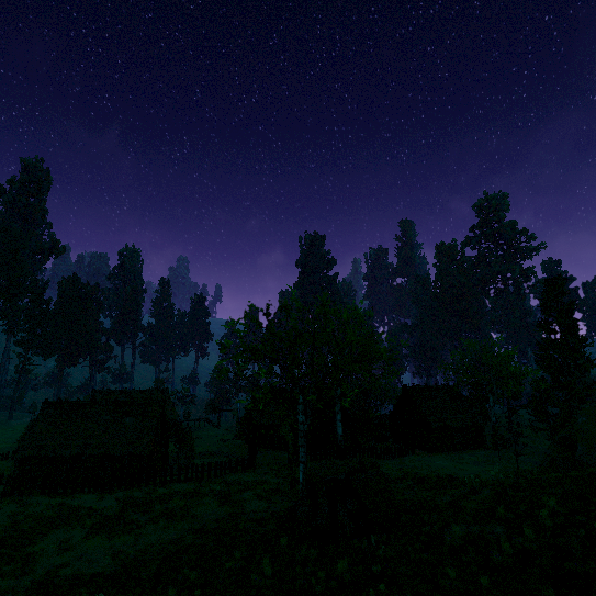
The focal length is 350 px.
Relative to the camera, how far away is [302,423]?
1671 cm

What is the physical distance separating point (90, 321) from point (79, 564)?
7021 centimetres

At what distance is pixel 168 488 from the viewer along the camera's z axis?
24429 millimetres

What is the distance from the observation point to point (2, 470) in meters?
35.2

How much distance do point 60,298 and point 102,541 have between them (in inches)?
2901

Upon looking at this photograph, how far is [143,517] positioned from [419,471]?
25676mm

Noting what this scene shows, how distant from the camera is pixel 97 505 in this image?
20930 mm

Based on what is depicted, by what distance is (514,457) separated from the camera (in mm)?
40388

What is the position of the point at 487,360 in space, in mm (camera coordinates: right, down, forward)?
(24166, 8176, 46347)

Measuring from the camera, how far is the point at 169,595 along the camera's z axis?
8481 mm

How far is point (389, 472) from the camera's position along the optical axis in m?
29.7

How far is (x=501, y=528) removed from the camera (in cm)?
968

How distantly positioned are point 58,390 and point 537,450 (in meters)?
83.0

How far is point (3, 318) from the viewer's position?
62.3 metres

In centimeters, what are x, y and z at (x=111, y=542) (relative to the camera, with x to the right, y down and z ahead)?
(-885, 1158, 1572)

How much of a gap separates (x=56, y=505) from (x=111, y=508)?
3.51m

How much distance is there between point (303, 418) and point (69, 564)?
11415 millimetres

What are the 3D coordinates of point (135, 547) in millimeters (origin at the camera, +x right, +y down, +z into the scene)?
(-7342, 11231, 15029)
